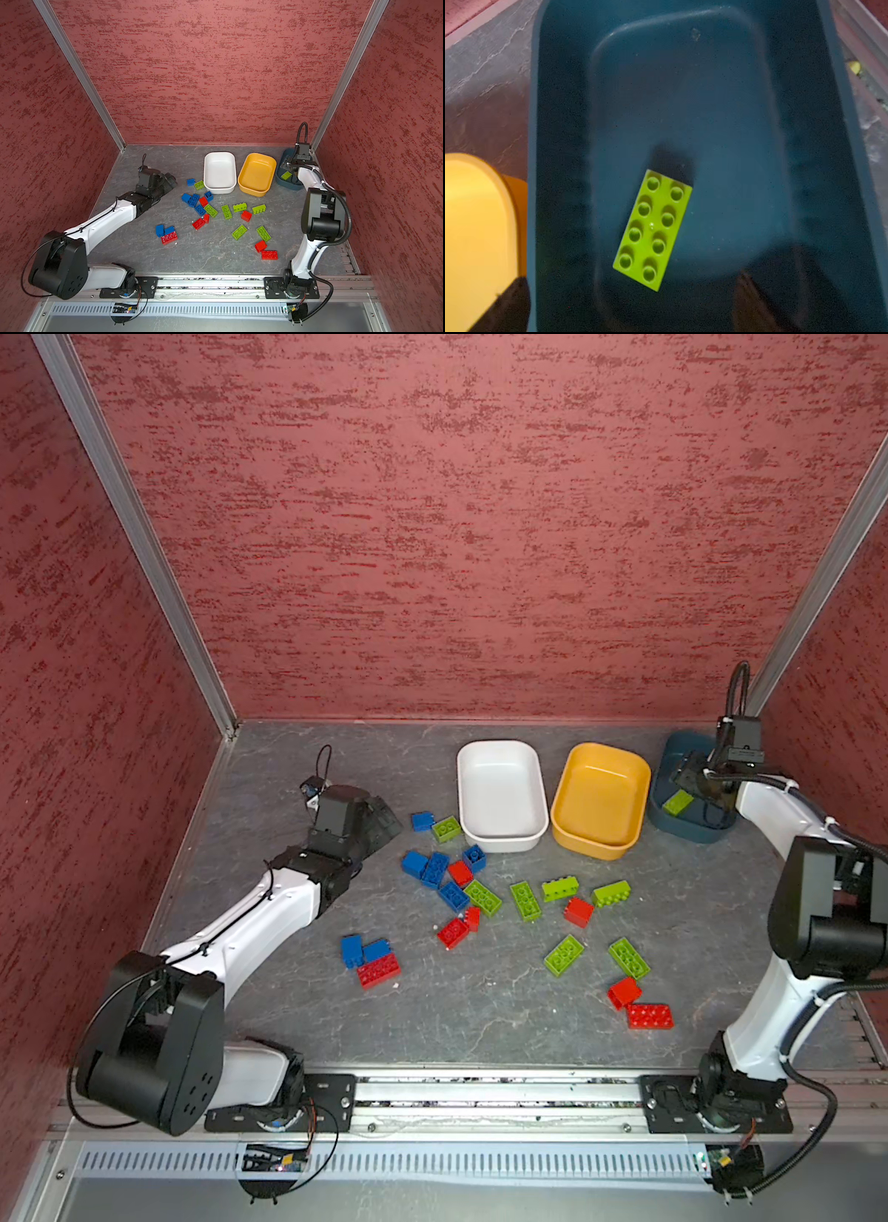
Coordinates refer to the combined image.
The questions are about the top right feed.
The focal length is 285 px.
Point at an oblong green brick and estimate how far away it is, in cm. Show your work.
Pixel: (652, 230)
Opposite edges: (628, 221), (675, 238)
Size in the image = sqrt((675 - 628)^2 + (238 - 221)^2) = 50 px
Physical size ≈ 3.1 cm
Depth = focal length * physical size / size in the image = 285 * 3.1 / 50 = 17.7 cm
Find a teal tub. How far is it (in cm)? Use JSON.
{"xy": [842, 107], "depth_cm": 13.0}
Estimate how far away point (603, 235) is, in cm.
20.4
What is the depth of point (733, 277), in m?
0.18
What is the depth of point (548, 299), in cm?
15.2
